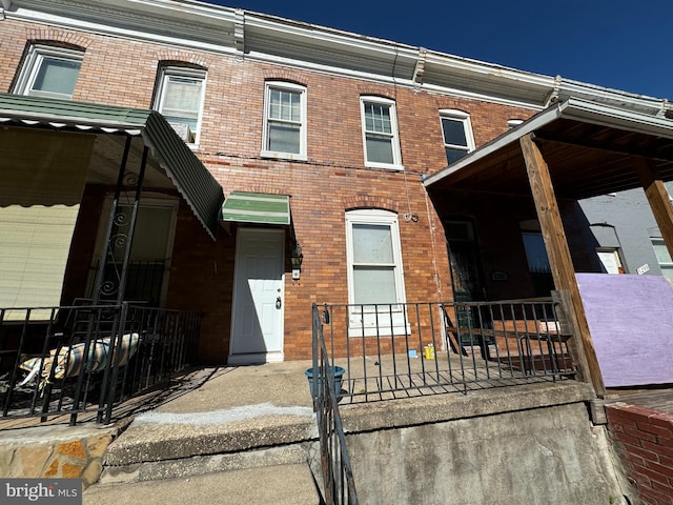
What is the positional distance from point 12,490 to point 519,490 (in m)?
4.34

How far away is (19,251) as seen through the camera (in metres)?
3.09

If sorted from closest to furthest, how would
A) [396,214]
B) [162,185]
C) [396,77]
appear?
[162,185]
[396,214]
[396,77]

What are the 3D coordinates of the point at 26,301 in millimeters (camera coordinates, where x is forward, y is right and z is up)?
(2943, -3175, -501)

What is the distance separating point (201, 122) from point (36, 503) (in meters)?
5.88

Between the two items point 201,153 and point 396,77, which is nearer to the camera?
point 201,153

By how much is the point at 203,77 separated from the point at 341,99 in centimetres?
308

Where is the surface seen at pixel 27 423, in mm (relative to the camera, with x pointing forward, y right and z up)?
(2482, -2669, -1478)

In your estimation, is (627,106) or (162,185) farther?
(627,106)

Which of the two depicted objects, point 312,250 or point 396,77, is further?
point 396,77

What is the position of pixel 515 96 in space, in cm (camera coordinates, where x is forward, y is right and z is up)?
(806, 504, 439)

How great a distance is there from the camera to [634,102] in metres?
8.37

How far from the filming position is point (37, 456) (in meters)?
2.13

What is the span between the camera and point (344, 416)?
102 inches

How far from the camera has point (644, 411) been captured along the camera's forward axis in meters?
2.96

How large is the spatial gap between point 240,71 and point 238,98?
763mm

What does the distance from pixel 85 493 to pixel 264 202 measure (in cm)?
406

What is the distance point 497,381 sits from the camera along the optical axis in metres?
3.44

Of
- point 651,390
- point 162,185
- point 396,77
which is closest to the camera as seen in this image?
point 651,390

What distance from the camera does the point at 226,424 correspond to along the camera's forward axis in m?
2.46

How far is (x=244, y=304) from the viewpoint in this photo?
527 cm

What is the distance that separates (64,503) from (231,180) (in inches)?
189

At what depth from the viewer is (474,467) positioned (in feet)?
9.30
